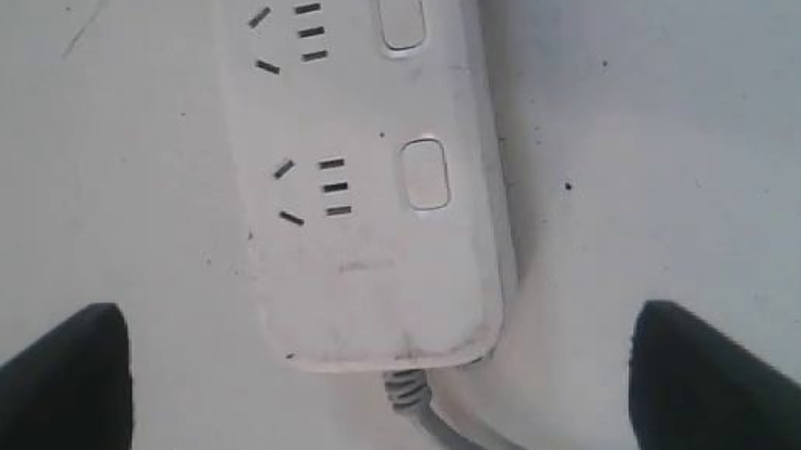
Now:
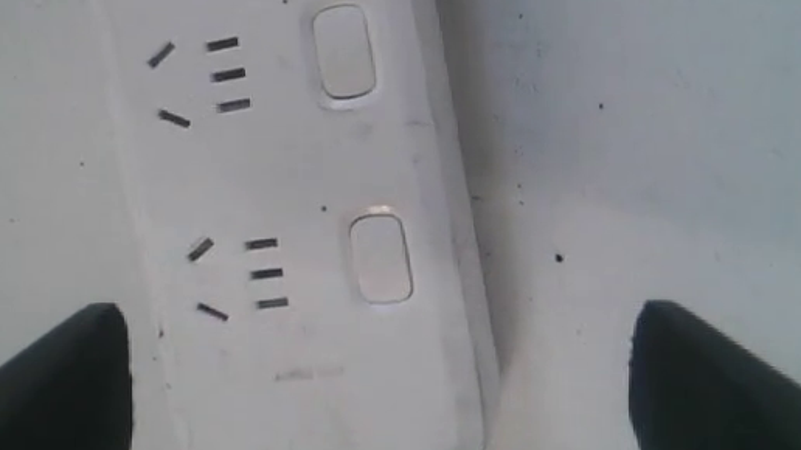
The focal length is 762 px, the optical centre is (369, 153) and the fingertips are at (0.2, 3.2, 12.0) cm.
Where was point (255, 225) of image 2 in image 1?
[327, 148]
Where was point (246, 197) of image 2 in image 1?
[320, 126]
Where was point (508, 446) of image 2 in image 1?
[524, 341]
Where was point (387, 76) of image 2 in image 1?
[434, 31]
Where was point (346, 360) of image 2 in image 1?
[396, 255]
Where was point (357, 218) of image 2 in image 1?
[408, 142]
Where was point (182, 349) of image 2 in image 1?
[266, 249]
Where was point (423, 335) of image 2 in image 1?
[456, 234]
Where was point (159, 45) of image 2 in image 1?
[258, 9]
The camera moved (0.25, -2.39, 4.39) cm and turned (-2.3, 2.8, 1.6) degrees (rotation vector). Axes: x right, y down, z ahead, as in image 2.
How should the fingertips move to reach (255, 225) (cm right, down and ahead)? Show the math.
Same point in image 1: (327, 148)
Lens distortion: small
Corrected for the turn = (327, 148) rotated by (2.3, -2.8, -1.6) degrees = (289, 119)
Parallax in y = 119 - 225 = -106 px
Pixels from centre = 119 - 153 = -34 px
Depth = (focal length * move down - pixels from centre * move ahead) / parallax = (762 * (-2.39) - (-34) * 4.39) / (-106) = (-1821.18 - (-149.26)) / (-106) = -1671.92 / (-106) = 15.8 cm
Right of the camera = (x - centre x) * depth / focal length = (255 - 369) * 15.8 / 762 = -2.4 cm
Down from the camera = (y - centre y) * depth / focal length = (225 - 153) * 15.8 / 762 = 1.5 cm
Offset = (right, down, depth) - fingertips = (-2.4, 1.5, 15.8) - (0.2, 3.2, 12.0) = (-2.6, -1.7, 3.8) cm
If I closed now, would that point be between the fingertips? no
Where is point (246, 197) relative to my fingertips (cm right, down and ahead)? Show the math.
Same point in image 1: (320, 126)
Lens distortion: small
Corrected for the turn = (320, 126) rotated by (2.3, -2.8, -1.6) degrees = (281, 97)
Parallax in y = 97 - 197 = -100 px
Pixels from centre = 97 - 153 = -56 px
Depth = (focal length * move down - pixels from centre * move ahead) / parallax = (762 * (-2.39) - (-56) * 4.39) / (-100) = (-1821.18 - (-245.84)) / (-100) = -1575.34 / (-100) = 15.8 cm
Right of the camera = (x - centre x) * depth / focal length = (246 - 369) * 15.8 / 762 = -2.6 cm
Down from the camera = (y - centre y) * depth / focal length = (197 - 153) * 15.8 / 762 = 0.9 cm
Offset = (right, down, depth) - fingertips = (-2.6, 0.9, 15.8) - (0.2, 3.2, 12.0) = (-2.8, -2.3, 3.8) cm
If I closed now, would that point be between the fingertips? no
